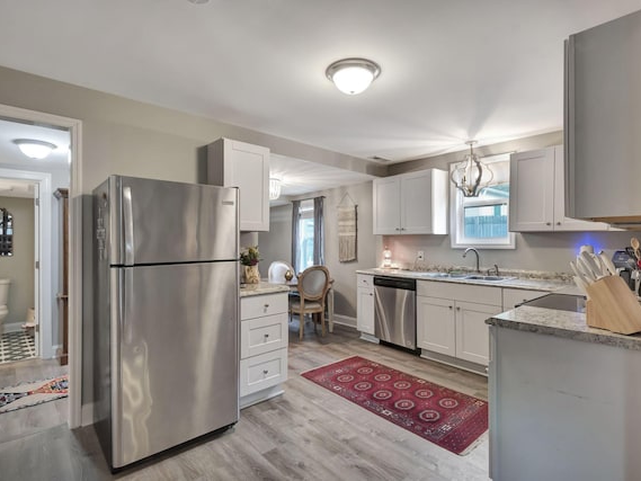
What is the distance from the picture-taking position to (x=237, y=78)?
2368mm

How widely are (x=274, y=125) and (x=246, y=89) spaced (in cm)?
79

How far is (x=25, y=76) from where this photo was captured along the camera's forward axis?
2276 millimetres

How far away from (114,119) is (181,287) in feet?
4.80

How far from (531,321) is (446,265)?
9.68 ft

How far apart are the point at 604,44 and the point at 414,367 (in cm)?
309

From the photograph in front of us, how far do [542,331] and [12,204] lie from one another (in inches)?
270

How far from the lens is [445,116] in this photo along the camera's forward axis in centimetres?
308

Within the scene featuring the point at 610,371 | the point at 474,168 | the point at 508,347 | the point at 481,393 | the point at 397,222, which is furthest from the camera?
the point at 397,222

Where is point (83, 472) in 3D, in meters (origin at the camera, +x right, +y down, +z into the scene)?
(-1.36, 1.34, 1.98)

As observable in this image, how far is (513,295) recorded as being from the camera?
309cm

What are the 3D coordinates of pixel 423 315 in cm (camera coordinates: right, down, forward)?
(114, 84, 380)

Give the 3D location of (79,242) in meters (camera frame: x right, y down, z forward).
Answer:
(-1.72, 0.02, 2.46)

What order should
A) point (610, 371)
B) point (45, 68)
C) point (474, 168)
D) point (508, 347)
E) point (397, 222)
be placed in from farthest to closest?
point (397, 222), point (474, 168), point (45, 68), point (508, 347), point (610, 371)

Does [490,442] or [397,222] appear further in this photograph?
[397,222]

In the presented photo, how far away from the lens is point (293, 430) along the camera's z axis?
94.6 inches

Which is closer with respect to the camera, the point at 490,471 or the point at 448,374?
the point at 490,471

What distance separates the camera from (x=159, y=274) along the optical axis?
2072 mm

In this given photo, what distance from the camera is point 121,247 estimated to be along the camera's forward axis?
196 cm

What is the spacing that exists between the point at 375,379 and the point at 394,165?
3013 mm

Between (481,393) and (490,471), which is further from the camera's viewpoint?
(481,393)

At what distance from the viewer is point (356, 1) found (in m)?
1.60

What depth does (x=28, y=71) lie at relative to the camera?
89.1 inches
